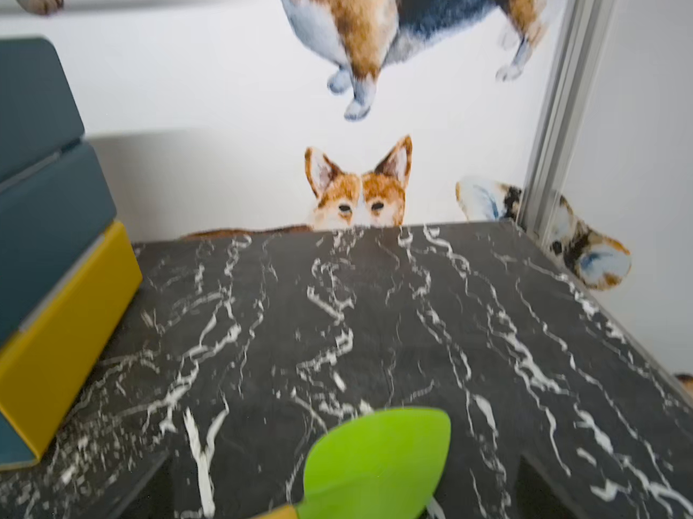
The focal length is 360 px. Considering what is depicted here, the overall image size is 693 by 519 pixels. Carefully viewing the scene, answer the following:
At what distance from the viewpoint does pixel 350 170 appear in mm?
495

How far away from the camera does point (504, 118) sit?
0.482 metres

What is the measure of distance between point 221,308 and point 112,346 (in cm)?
10.0

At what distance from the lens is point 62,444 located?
0.838 feet

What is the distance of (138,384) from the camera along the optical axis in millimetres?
297

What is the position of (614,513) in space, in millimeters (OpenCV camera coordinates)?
(156, 138, 207)

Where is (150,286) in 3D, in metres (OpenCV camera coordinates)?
(-0.223, 0.029, 0.409)

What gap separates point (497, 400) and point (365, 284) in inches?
6.84

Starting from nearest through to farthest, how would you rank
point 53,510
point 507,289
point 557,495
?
1. point 557,495
2. point 53,510
3. point 507,289

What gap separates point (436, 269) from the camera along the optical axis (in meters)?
0.415

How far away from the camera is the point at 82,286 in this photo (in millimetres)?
301

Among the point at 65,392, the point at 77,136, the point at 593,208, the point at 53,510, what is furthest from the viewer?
the point at 593,208

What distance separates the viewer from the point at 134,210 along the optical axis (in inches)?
19.95

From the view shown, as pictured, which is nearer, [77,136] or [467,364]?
[467,364]

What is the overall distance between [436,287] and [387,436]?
185 millimetres

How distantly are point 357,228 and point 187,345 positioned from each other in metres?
0.260

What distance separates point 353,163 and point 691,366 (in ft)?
1.344

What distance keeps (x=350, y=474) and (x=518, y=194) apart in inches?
17.62

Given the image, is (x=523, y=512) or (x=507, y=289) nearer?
(x=523, y=512)

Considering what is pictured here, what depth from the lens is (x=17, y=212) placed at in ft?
0.790

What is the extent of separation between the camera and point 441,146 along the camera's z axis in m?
0.492

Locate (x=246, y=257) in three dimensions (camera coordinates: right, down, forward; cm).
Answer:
(-12.4, -0.2, 44.9)

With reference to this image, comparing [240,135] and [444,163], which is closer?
[240,135]
